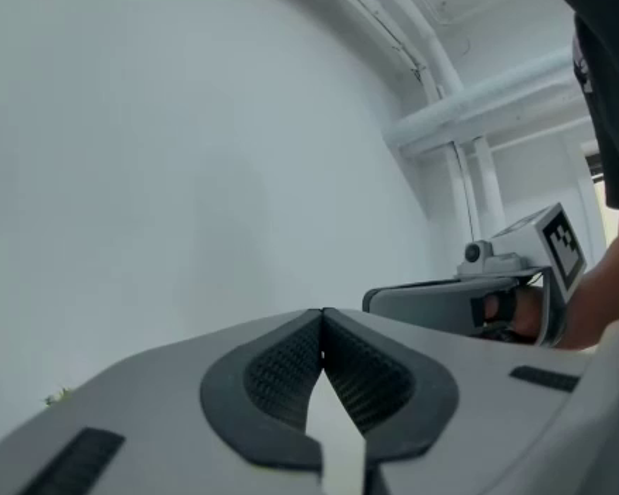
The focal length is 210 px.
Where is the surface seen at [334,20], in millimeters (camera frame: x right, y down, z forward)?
(164, -1667, 1037)

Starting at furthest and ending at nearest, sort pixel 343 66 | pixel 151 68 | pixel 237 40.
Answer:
pixel 343 66, pixel 237 40, pixel 151 68

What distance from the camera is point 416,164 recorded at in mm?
1467

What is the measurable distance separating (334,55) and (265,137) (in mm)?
888

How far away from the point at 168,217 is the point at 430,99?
1681 mm

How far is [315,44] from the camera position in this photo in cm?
88.1

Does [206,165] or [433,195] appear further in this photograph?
[433,195]

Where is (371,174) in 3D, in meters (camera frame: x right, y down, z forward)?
(0.332, -0.389, 1.058)

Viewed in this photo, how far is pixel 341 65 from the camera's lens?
1.01m

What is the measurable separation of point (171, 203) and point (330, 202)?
574 millimetres

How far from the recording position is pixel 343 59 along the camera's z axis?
3.371 feet

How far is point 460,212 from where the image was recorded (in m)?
1.08

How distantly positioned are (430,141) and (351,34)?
1.10 meters

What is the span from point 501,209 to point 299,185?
1120 millimetres

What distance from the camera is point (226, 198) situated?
1.934 ft

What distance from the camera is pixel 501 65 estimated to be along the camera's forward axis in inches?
30.57

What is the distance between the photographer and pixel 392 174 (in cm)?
120.3

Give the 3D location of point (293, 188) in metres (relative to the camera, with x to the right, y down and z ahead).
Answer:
(-0.058, -0.212, 0.743)

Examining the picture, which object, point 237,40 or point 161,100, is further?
point 237,40

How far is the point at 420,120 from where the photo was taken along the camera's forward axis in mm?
1021

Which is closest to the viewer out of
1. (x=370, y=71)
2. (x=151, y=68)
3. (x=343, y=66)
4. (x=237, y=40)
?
(x=151, y=68)

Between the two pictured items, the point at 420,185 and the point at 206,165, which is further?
the point at 420,185

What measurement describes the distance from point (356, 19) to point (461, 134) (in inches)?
52.55
